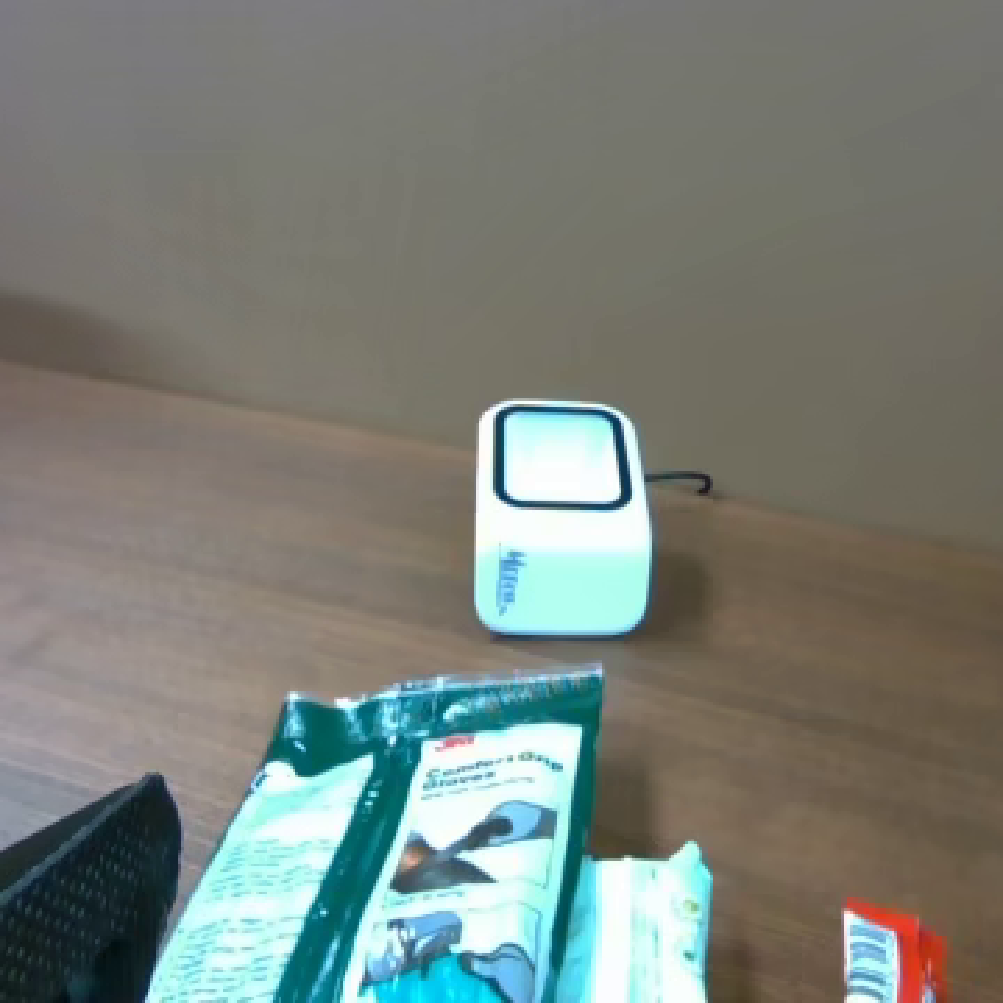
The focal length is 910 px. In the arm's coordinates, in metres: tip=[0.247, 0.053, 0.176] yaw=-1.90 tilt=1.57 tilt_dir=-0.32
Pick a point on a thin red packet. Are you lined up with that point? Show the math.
Thin red packet: pixel (892, 945)
Going straight down, the gripper lands: below the picture
Gap right in the picture ≈ 0.093 m
Gap up in the picture ≈ 0.111 m
Picture right, in the arm's axes = (cos(yaw), sin(yaw)) = (cos(-1.90), sin(-1.90)) = (-0.323, -0.946)
Picture up, in the arm's axes = (-sin(yaw), cos(yaw)) = (0.946, -0.323)
Move = gap right × picture right + gap up × picture up = 0.093 × (-0.323, -0.946) + 0.111 × (0.946, -0.323) = (0.075, -0.124) m
Target = tip + move = (0.247, 0.053) + (0.075, -0.124) = (0.322, -0.071) m
Length of the move = √(0.075² + (-0.124)²) = 0.145 m
Lined up (within 0.02 m)? 0.145 ≥ 0.02, so no
